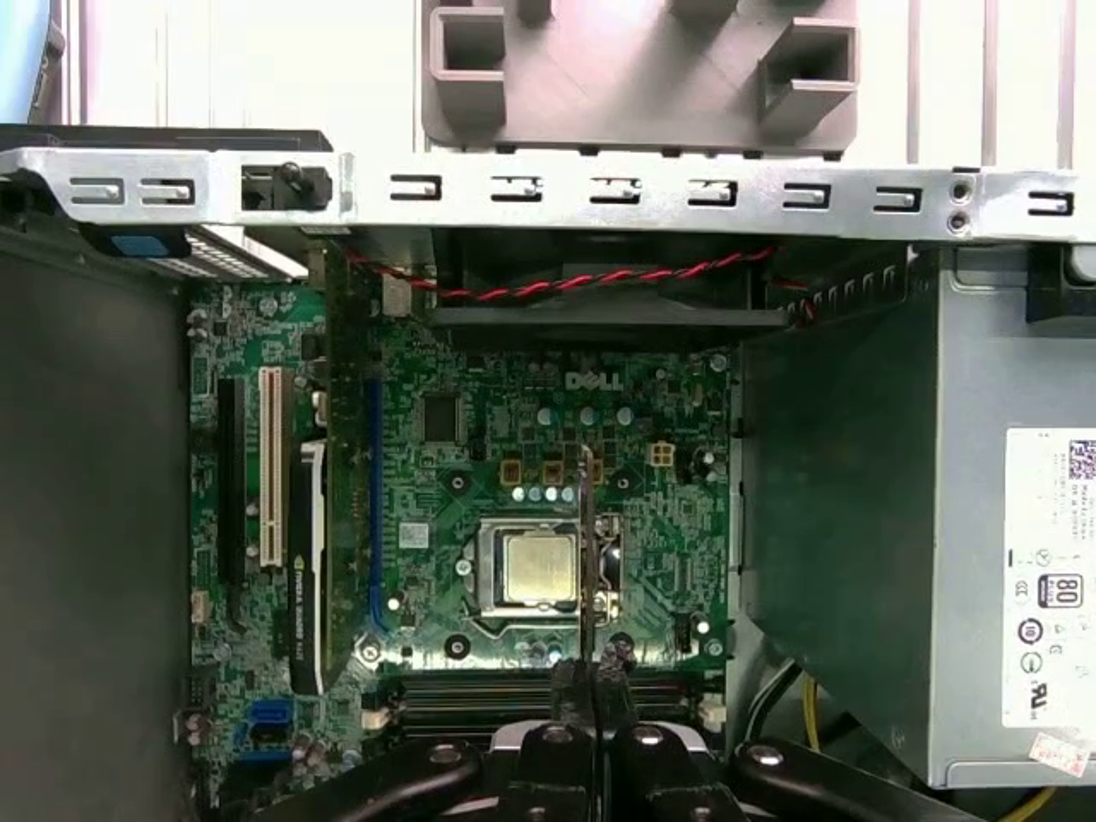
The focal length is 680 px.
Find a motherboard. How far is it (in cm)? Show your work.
Pixel: (386, 475)
Endpoints: (193, 535), (727, 550)
Apparent size = √((727 − 193)² + (550 − 535)²) = 534 px
Physical size ≈ 24.2 cm
Distance = focal length × physical size ÷ apparent size = 680 × 24.2 ÷ 534 = 30.8 cm
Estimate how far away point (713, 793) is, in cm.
9.1
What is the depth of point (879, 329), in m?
0.200
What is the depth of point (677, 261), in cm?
16.8
